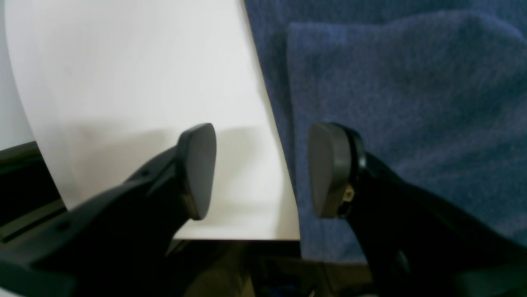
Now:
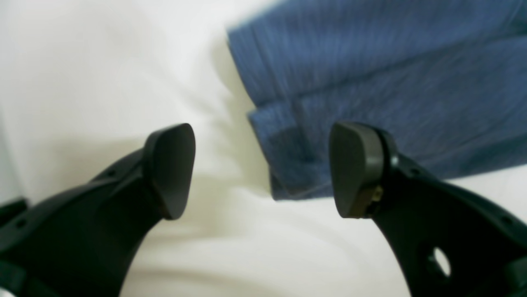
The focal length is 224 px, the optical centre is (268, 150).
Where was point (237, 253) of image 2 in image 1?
[264, 168]
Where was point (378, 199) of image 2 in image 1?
on the gripper
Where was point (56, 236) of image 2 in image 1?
on the gripper
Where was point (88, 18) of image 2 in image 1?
out of view
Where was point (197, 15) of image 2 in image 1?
out of view
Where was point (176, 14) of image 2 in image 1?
out of view
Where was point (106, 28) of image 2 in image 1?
out of view
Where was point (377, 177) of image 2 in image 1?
on the gripper
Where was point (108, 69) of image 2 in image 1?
out of view
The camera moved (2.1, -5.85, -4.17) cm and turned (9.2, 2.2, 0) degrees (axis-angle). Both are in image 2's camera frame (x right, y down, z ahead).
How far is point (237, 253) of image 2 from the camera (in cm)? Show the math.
Same point in image 1: (264, 168)
Lens distortion: small
With the camera's turn undone = (264, 168) rotated by (-9.2, -2.2, 0) degrees = (255, 205)
Parallax in y = 205 - 253 = -48 px
Pixels from centre = 205 - 150 = 55 px
Depth = (focal length · move down - pixels from centre · move ahead) / parallax = (224 · (-5.85) - 55 · (-4.17)) / (-48) = (-1310.4 - (-229.35)) / (-48) = -1081.05 / (-48) = 22.5 cm
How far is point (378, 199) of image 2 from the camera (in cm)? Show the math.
Same point in image 1: it moves with the camera, so can't triangulate
Estimated depth ≈ 7.8 cm
